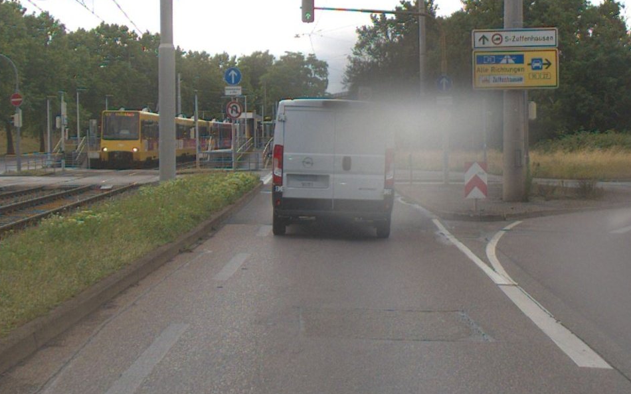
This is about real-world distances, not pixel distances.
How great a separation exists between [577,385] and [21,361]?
369 cm

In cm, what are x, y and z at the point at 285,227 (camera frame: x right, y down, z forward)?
(-47, 45, 1709)

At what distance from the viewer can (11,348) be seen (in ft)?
23.7

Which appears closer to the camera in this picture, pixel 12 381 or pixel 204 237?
pixel 12 381

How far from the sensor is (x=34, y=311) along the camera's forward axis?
8.48 m

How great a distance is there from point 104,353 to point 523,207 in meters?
17.5

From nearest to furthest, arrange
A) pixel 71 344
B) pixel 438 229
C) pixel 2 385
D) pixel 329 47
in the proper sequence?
pixel 2 385 < pixel 71 344 < pixel 438 229 < pixel 329 47

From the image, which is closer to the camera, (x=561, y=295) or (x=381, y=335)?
(x=381, y=335)

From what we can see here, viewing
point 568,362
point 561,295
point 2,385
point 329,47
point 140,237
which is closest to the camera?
point 2,385

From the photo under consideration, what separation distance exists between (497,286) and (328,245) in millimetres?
4477

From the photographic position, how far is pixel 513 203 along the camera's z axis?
25.7 m

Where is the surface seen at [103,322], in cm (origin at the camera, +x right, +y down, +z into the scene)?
(-176, 99, 902)

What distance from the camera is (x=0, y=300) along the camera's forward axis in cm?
883

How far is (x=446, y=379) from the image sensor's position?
6.95 meters

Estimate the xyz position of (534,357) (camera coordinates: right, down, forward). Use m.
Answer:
(1.58, 1.10, 7.77)

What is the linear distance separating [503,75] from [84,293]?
20.1m

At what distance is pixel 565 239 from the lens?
17853 millimetres

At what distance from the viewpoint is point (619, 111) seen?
69.7 meters

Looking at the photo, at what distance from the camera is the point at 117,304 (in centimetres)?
996

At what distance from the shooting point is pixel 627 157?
48.5m

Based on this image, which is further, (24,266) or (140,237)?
(140,237)

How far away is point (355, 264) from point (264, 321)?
4488 millimetres

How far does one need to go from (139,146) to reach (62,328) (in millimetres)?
59128
